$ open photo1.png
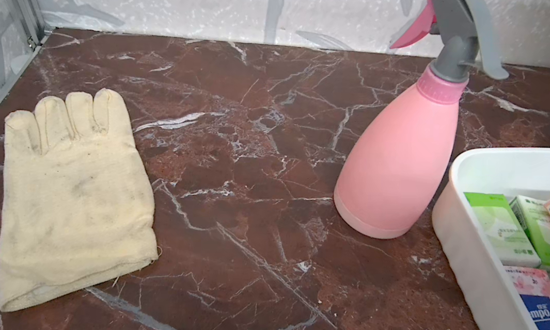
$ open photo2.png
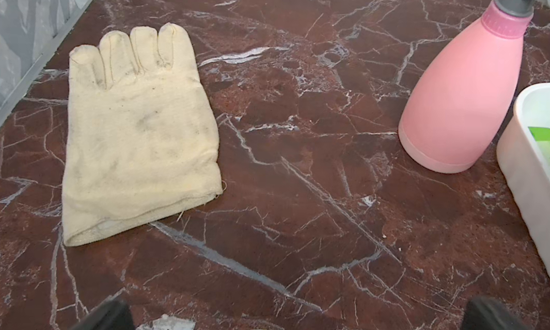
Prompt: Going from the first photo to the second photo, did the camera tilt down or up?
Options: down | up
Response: down

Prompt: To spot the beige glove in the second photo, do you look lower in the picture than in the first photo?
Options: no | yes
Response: no

